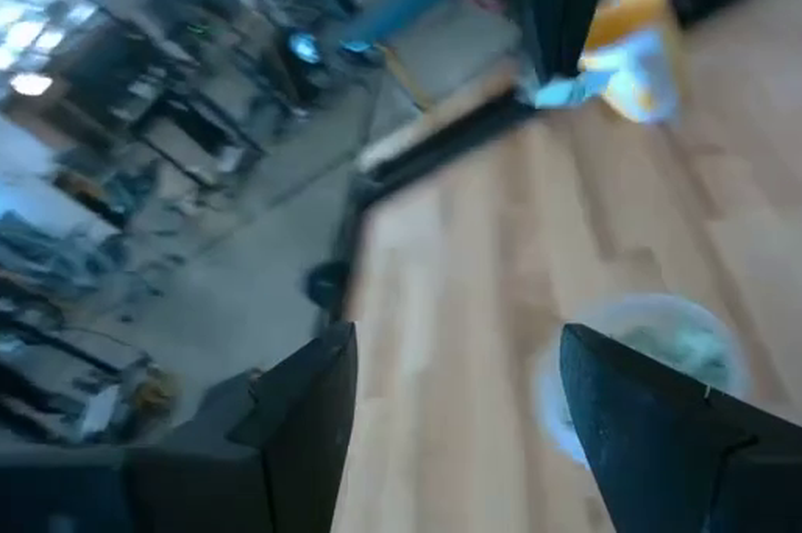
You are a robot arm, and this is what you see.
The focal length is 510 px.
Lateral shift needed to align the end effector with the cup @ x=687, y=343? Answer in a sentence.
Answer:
To line the gripper up with the cup @ x=687, y=343, it needs to move 13.3 cm to the right.
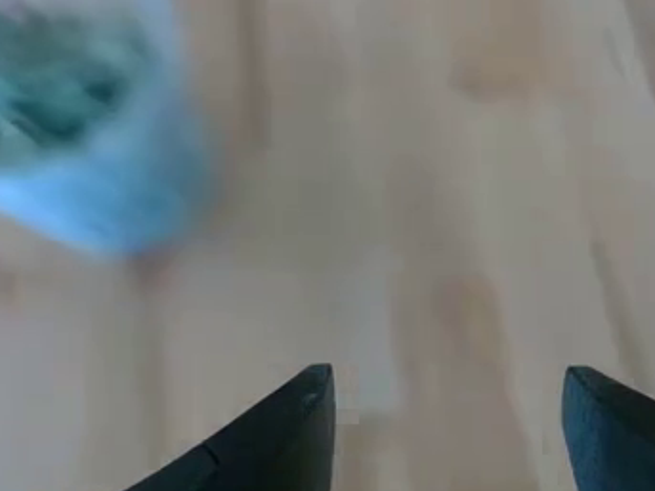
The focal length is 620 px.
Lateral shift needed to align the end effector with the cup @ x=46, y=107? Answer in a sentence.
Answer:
To line the gripper up with the cup @ x=46, y=107, it needs to move 12.8 cm to the left.
